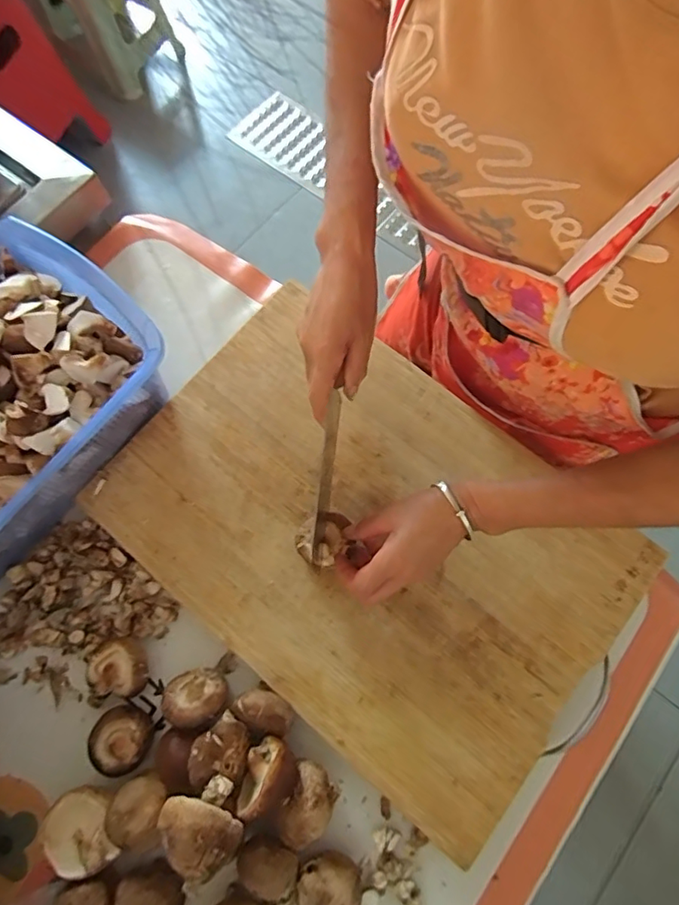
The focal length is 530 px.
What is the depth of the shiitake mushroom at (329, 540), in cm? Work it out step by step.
Edges: (294, 540), (347, 540)
True size ≈ 5.0 cm
Size in the image = 347 - 294 = 53 px
Depth = focal length · true size / size in the image = 530 · 5.0 / 53 = 50.0 cm
